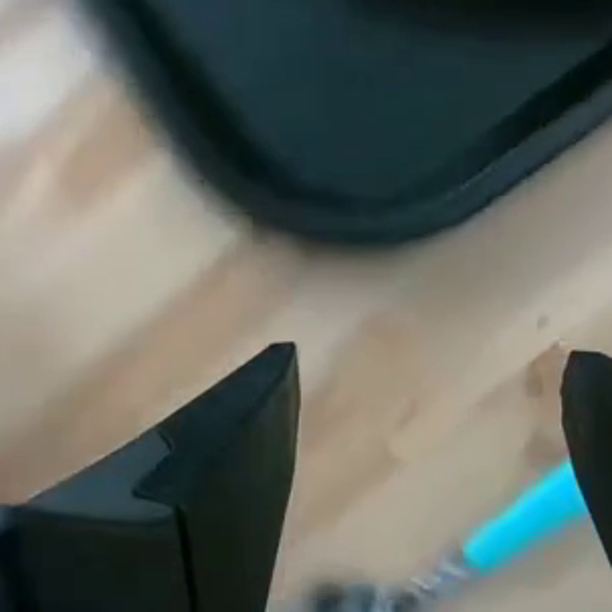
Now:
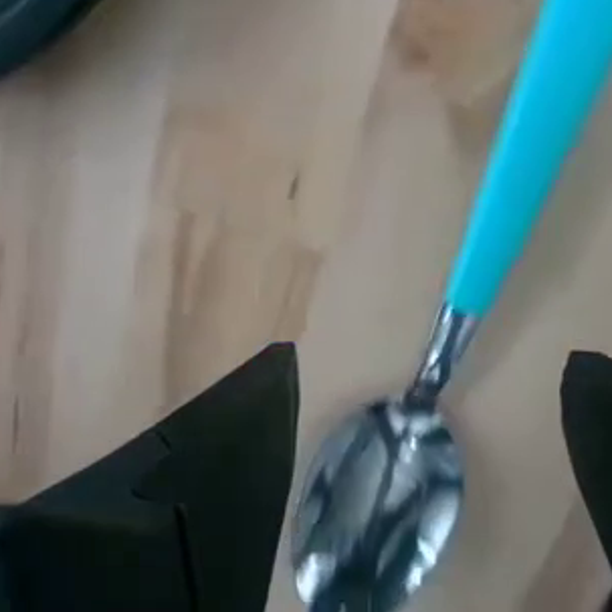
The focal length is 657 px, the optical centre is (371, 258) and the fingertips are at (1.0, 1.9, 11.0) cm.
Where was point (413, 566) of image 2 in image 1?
out of view
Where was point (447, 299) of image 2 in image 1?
[464, 549]
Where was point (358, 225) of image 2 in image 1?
[435, 460]
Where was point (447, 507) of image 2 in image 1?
out of view
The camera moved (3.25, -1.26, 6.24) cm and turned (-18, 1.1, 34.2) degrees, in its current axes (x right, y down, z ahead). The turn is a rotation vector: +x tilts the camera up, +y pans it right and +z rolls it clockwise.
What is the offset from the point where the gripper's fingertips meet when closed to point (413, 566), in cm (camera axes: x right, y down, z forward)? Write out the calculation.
Same point in image 1: out of view, so can't triangulate
Depth by eye ~ 15.9 cm
Right of the camera = (x - centre x) * depth / focal length = (413 - 371) * 15.9 / 657 = 1.0 cm
Down from the camera = (y - centre y) * depth / focal length = (566 - 258) * 15.9 / 657 = 7.5 cm
From the fingertips = (right, down, depth) - fingertips = (1.0, 7.5, 15.9) - (1.0, 1.9, 11.0) = (0.0, 5.6, 4.9) cm
Is that point where the fingertips would close? no
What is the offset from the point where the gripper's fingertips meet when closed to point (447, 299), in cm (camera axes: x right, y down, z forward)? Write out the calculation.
Same point in image 1: (464, 549)
Lens distortion: small
Without the rotation = (464, 549) rotated by (18, -1.1, -34.2) degrees = (526, 247)
Parallax in x = 526 - 447 = 79 px
Pixels from centre = 526 - 371 = 155 px
Depth = (focal length * move right - pixels from centre * move ahead) / parallax = (657 * 3.25 - 155 * 6.24) / 79 = (2135.25 - 967.2) / 79 = 1168.05 / 79 = 14.8 cm
Right of the camera = (x - centre x) * depth / focal length = (447 - 371) * 14.8 / 657 = 1.7 cm
Down from the camera = (y - centre y) * depth / focal length = (299 - 258) * 14.8 / 657 = 0.9 cm
From the fingertips = (right, down, depth) - fingertips = (1.7, 0.9, 14.8) - (1.0, 1.9, 11.0) = (0.7, -1.0, 3.8) cm
Is that point where the fingertips would close? no
